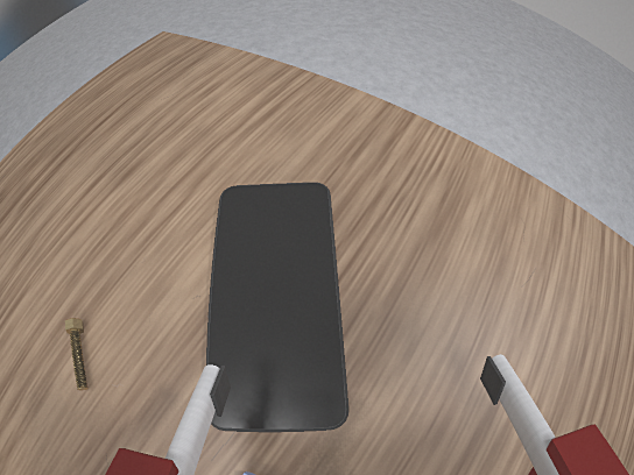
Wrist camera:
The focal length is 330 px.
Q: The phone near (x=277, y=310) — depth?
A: about 18.4 cm
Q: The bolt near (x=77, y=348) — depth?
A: about 16.5 cm
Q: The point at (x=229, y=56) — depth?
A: about 32.8 cm
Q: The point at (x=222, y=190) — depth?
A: about 23.4 cm
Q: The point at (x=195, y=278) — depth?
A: about 20.1 cm
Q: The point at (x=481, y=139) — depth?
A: about 140.8 cm
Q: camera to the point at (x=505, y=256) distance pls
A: about 21.1 cm
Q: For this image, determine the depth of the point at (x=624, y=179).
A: about 134.9 cm
